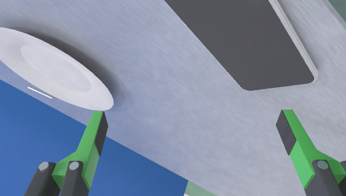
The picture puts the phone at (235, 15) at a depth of 17.5 cm.
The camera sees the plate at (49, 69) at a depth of 39.5 cm.
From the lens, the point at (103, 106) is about 42.8 cm away.
